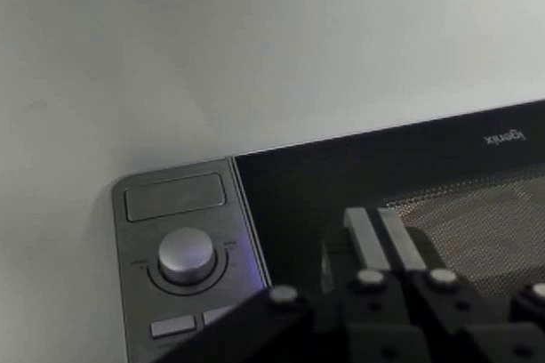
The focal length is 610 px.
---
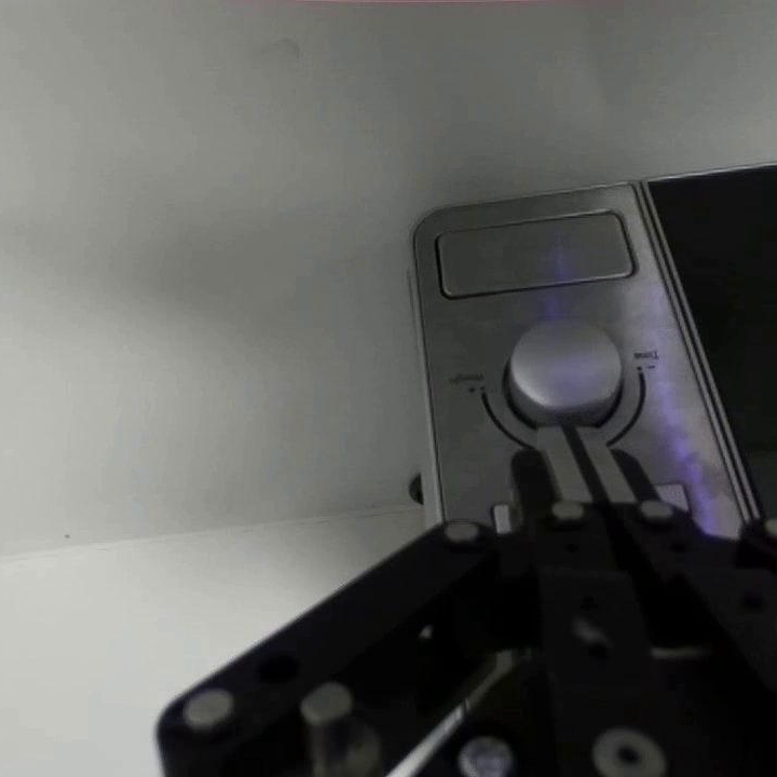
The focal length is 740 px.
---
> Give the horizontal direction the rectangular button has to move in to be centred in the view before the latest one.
right
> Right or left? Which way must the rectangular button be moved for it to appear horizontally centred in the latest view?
left
